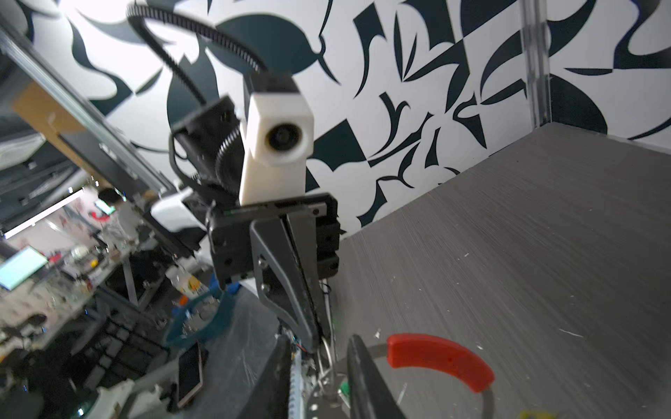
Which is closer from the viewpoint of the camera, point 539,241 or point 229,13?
point 539,241

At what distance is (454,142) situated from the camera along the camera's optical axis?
0.705 m

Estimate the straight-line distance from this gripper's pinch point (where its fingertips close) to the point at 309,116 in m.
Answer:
0.103

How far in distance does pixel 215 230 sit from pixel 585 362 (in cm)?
47.6

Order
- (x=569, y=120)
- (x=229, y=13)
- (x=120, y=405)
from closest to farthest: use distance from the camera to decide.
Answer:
1. (x=229, y=13)
2. (x=569, y=120)
3. (x=120, y=405)

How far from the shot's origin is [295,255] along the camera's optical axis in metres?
0.144

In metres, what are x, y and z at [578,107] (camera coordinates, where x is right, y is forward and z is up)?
(0.626, 0.568, 0.236)

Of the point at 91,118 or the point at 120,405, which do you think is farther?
the point at 120,405

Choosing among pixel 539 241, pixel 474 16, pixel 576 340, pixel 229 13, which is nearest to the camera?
pixel 576 340

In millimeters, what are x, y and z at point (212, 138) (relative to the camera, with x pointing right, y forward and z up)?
(-92, 202, 59)

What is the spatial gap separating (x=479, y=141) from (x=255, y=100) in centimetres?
79.5

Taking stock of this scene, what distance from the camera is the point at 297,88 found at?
5.05 inches

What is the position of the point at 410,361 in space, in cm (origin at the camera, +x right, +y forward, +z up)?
(3.6, 9.4, -5.6)

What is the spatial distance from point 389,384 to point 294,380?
211 millimetres

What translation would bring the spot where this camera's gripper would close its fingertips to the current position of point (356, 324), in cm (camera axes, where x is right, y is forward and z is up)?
(8.4, 43.1, -18.5)

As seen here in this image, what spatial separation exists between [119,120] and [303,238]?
0.725 meters

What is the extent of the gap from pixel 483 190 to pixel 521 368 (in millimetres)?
384

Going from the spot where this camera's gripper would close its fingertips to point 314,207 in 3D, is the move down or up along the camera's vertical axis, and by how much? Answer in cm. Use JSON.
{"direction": "up", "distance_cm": 5.4}

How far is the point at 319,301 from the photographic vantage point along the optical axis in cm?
12.8

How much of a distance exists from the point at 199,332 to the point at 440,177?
897 millimetres

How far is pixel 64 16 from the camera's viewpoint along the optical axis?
50.3 cm

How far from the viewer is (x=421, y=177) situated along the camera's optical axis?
0.753m

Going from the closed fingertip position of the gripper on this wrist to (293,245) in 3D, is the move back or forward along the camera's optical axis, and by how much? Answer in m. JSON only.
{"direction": "forward", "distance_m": 0.055}

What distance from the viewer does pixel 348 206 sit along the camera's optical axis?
788 millimetres

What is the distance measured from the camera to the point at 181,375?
679 mm

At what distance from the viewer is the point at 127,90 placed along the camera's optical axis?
57.7 centimetres

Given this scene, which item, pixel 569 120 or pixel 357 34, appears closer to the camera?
pixel 357 34
